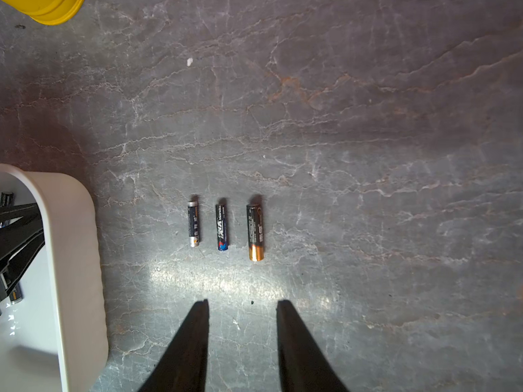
> Figure out the three-component gripper-frame offset to the yellow pencil cup at 42,1. I need it in centimeters.
18.8 cm left, 13.7 cm up, 19.9 cm forward
